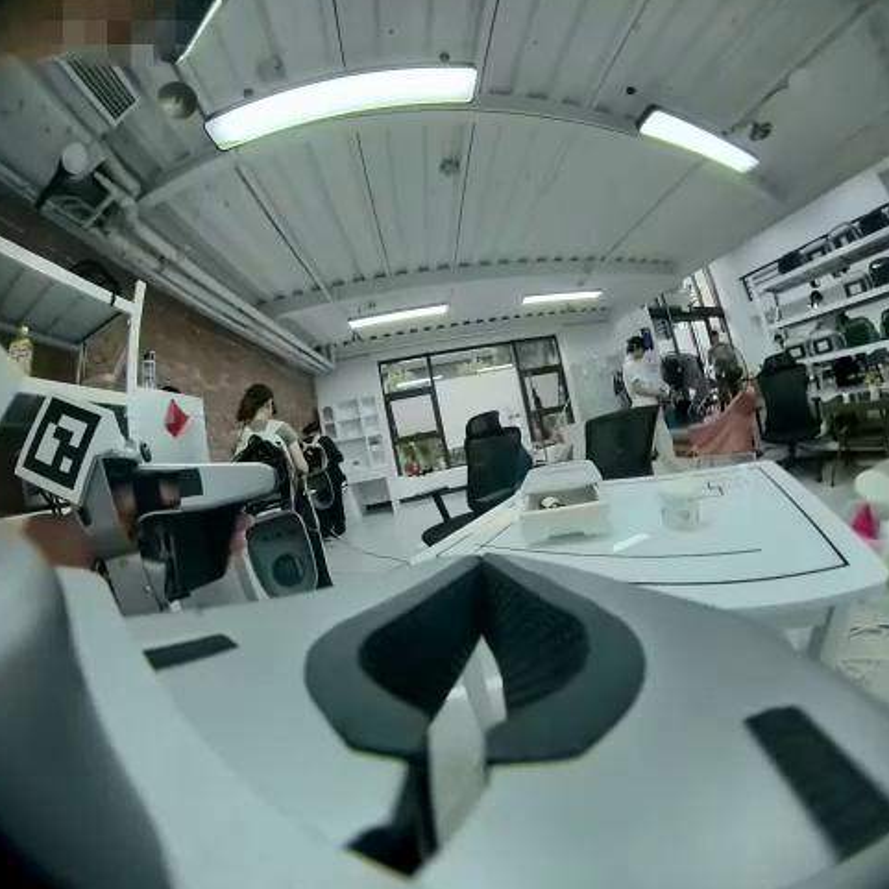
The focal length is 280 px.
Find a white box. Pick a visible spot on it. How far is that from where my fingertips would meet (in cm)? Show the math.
Where the fingertips would meet: at (464, 547), depth ≈ 10.7 cm
White box: at (573, 481), depth ≈ 64.1 cm
Ahead = object depth − fingertip depth = 64.1 − 10.7 = 53.4 cm
Right of the fingertips ≈ 22.7 cm
Down from the fingertips ≈ 10.2 cm
Total distance = √(ahead² + right² + down²) = √(53.4² + 22.7² + 10.2²) = 58.9 cm
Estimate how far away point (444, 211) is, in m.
2.032
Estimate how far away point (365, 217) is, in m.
1.871
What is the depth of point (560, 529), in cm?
51.8
